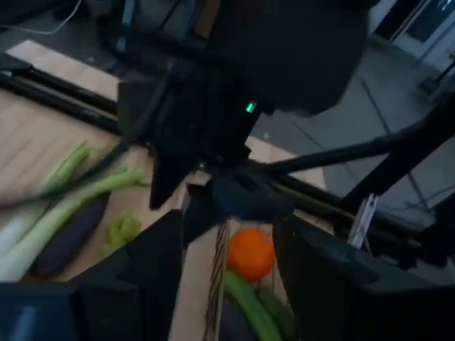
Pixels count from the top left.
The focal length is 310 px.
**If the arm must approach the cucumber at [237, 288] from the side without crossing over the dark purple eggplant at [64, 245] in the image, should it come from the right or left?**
right

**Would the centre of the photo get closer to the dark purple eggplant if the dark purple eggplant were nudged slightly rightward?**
yes

